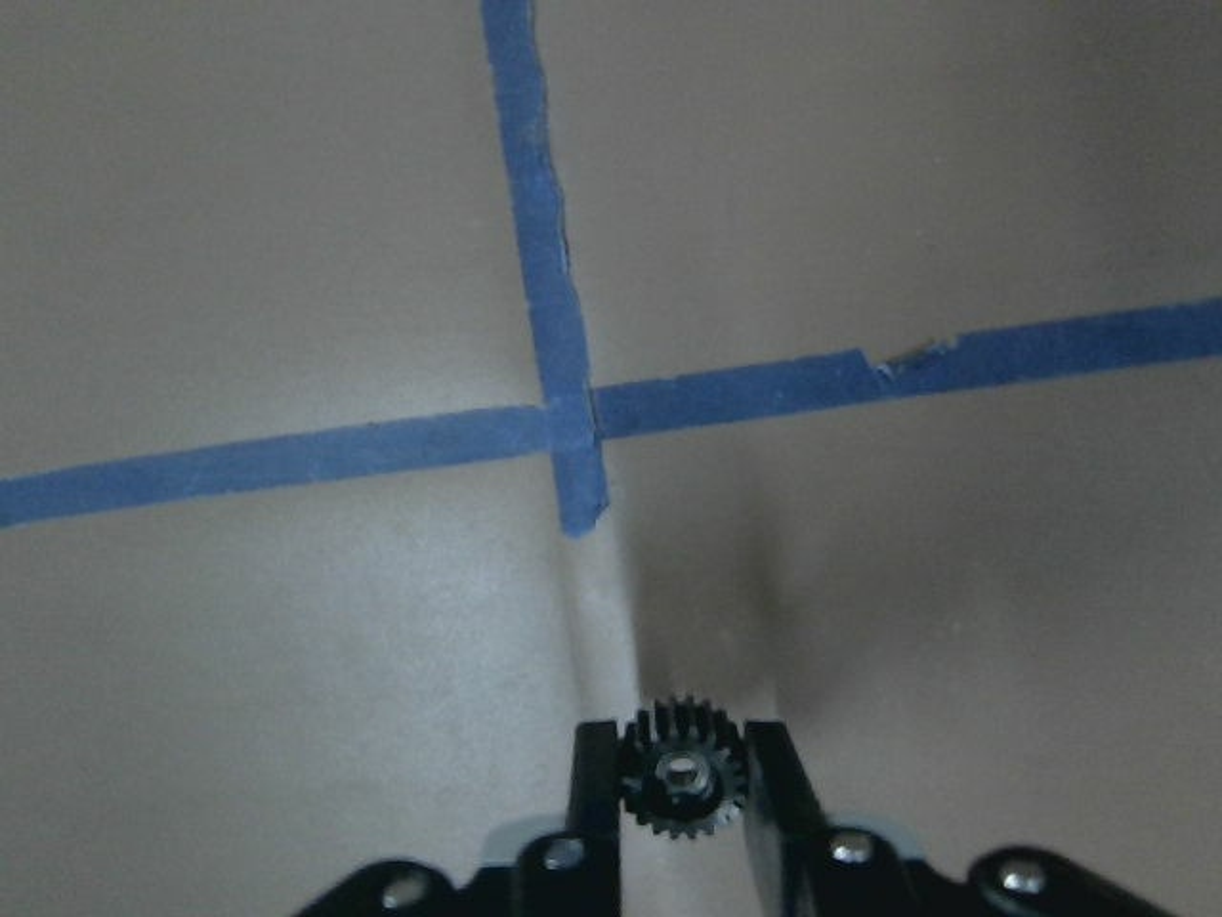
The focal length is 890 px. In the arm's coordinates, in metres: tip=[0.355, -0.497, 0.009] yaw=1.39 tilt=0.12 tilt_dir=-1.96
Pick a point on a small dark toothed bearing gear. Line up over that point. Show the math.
Small dark toothed bearing gear: pixel (680, 753)
Going straight down, the gripper lands at: (680, 778)
Offset right in the picture ≈ 0.000 m
Offset up in the picture ≈ 0.010 m
Picture right, in the arm's axes = (cos(yaw), sin(yaw)) = (cos(1.39), sin(1.39)) = (0.180, 0.984)
Picture up, in the arm's axes = (-sin(yaw), cos(yaw)) = (-0.984, 0.180)
Move = offset right × picture right + offset up × picture up = 0.000 × (0.180, 0.984) + 0.010 × (-0.984, 0.180) = (-0.010, 0.002) m
Goal = tip + move = (0.355, -0.497) + (-0.010, 0.002) = (0.345, -0.495) m
Length of the move = √((-0.010)² + 0.002²) = 0.010 m
Already lined up (within 0.02 m)? 0.010 < 0.02, so yes
